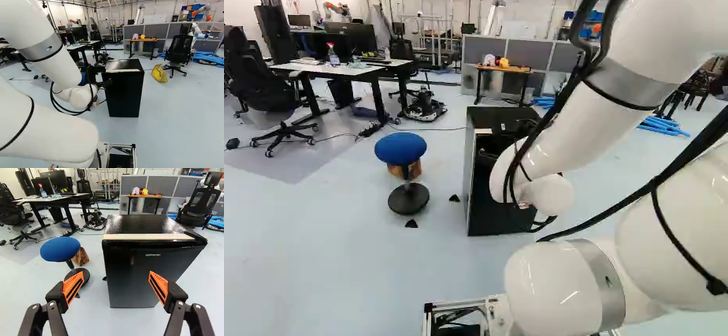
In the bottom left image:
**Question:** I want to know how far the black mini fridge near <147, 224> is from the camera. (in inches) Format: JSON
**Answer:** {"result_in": 19.8}

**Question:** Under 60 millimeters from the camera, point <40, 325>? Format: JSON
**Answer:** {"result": false}

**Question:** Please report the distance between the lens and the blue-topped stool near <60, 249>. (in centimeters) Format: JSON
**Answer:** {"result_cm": 66.0}

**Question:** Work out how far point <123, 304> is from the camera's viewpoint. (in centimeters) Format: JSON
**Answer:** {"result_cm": 80.6}

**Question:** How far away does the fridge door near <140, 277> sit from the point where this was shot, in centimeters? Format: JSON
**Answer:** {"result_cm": 50.4}

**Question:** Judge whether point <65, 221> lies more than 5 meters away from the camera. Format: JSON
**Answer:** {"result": false}

